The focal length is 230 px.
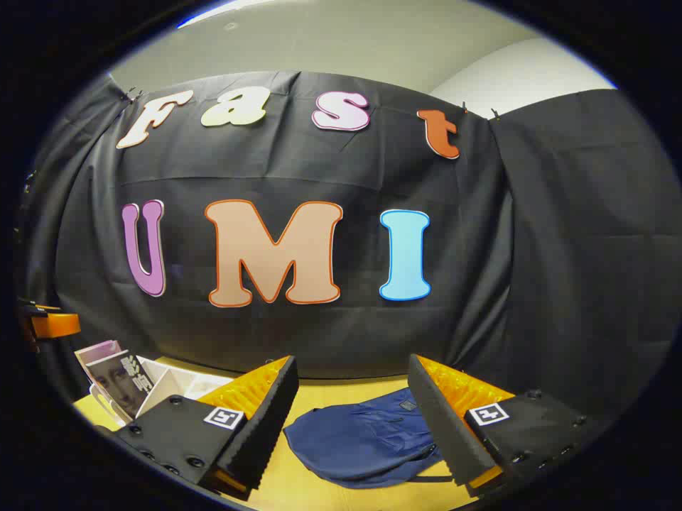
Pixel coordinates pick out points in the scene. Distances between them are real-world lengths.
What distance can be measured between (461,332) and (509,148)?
0.997 m

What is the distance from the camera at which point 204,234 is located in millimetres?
519

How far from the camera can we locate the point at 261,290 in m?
0.555

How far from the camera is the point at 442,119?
77.0cm

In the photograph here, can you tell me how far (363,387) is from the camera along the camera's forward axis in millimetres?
659

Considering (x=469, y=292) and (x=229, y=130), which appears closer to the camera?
(x=229, y=130)

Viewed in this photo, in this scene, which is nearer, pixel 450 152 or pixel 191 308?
pixel 191 308

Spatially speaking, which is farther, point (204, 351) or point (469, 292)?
point (469, 292)

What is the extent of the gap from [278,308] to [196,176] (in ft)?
1.599

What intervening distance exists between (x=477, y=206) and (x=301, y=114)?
2.441 ft

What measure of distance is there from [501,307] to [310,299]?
76.6 cm

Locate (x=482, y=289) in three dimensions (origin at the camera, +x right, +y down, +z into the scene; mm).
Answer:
(533, 142, 730)

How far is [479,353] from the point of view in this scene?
0.739 m

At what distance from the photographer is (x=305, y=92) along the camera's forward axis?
617mm

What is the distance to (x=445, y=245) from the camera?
706 millimetres

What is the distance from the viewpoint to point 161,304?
19.44 inches

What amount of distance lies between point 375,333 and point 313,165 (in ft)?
1.943

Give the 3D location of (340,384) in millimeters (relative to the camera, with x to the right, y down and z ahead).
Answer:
(-8, 502, 667)

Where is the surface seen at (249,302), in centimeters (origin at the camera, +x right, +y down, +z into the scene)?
(-24.3, 13.8, 55.1)

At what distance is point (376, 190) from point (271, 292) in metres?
0.444

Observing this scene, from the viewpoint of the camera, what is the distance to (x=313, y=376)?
2.092ft
